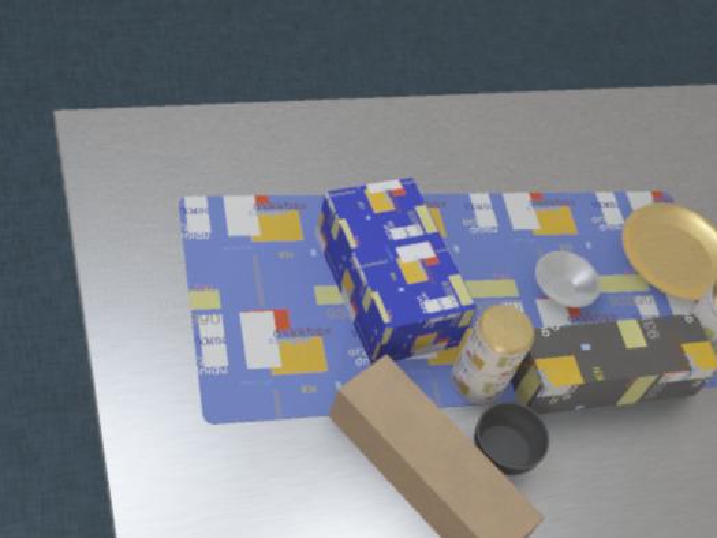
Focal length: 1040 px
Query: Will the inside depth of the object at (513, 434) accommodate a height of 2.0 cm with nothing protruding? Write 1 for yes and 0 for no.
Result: 1
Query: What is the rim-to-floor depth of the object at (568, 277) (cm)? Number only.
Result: 1.9
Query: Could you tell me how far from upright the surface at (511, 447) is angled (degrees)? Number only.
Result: 90
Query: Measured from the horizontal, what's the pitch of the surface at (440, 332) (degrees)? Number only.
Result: 90
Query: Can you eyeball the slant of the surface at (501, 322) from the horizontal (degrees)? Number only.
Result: 0
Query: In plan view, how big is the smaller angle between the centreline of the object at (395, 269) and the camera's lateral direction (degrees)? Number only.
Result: 69
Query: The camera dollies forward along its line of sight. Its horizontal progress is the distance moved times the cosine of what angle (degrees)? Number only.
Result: 52
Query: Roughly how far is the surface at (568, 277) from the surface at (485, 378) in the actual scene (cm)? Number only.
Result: 25.3
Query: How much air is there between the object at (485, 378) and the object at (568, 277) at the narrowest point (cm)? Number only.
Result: 12.1
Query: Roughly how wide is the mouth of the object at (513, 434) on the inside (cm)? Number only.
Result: 8.1
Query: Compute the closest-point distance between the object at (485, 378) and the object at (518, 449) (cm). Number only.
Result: 1.8
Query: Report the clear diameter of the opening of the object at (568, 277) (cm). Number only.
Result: 8.1
